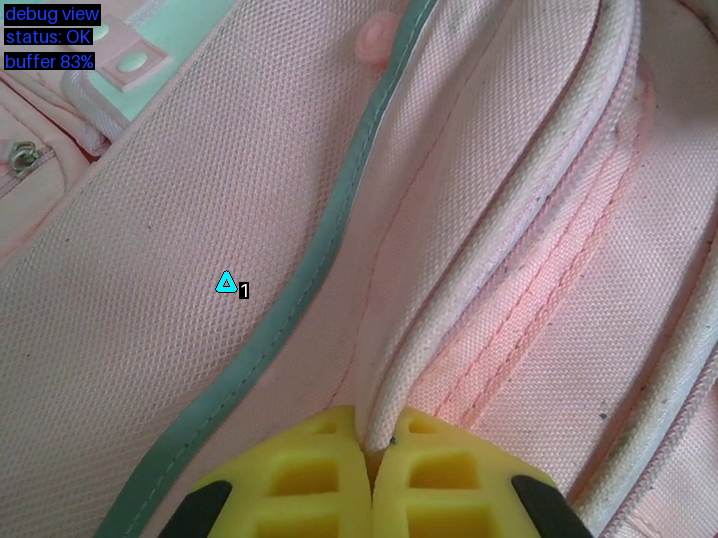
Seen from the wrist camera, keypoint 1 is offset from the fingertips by 3.8cm to the left.
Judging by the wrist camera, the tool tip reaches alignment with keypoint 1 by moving up.
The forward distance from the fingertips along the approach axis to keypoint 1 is 3.2cm.
